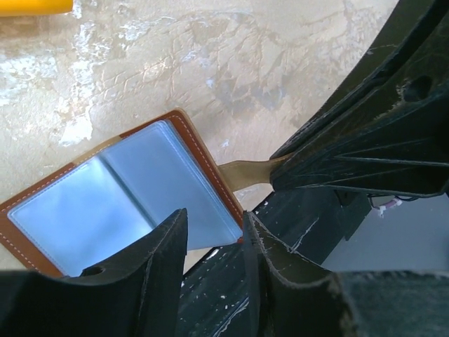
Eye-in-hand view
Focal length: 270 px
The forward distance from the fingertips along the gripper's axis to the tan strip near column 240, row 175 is 2.4 cm.
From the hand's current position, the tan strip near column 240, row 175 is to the right.
